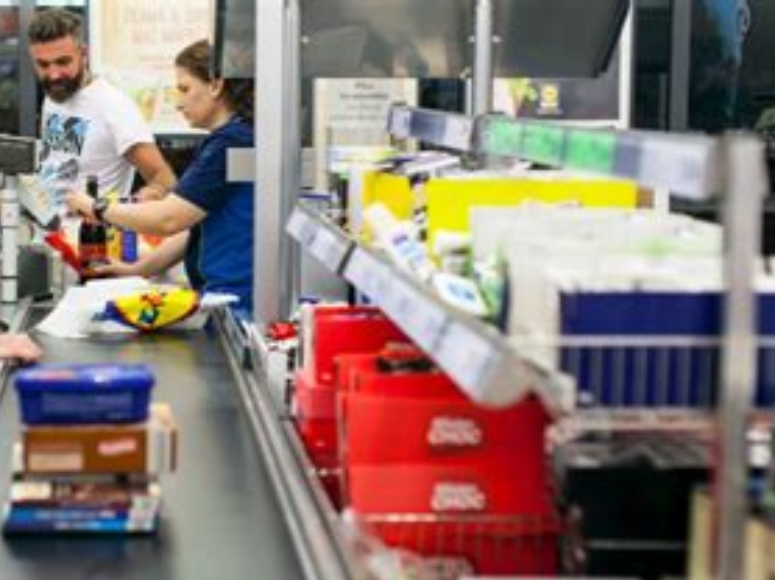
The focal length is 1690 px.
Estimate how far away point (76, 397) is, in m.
2.504
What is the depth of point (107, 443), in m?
2.514
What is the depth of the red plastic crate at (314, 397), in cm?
312.1
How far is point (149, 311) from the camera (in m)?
4.480
